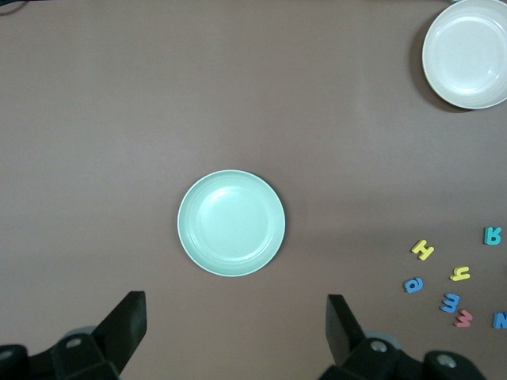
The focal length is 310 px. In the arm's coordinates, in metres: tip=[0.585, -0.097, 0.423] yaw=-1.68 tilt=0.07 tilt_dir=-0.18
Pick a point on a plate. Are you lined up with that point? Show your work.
Plate: pixel (231, 217)
Where the gripper would land: (250, 221)
Gap right in the picture ~ -0.035 m
Gap up in the picture ~ 0.008 m
Picture right, in the arm's axes = (cos(yaw), sin(yaw)) = (cos(-1.68), sin(-1.68)) = (-0.109, -0.994)
Picture up, in the arm's axes = (-sin(yaw), cos(yaw)) = (0.994, -0.109)
Move = gap right * picture right + gap up * picture up = -0.035 * (-0.109, -0.994) + 0.008 * (0.994, -0.109) = (0.012, 0.034) m
Target = tip + move = (0.585, -0.097) + (0.012, 0.034) = (0.597, -0.063) m
Distance to move = sqrt(0.012**2 + 0.034**2) = 0.036 m
Lined up (within 0.02 m)? 0.036 >= 0.02, so no
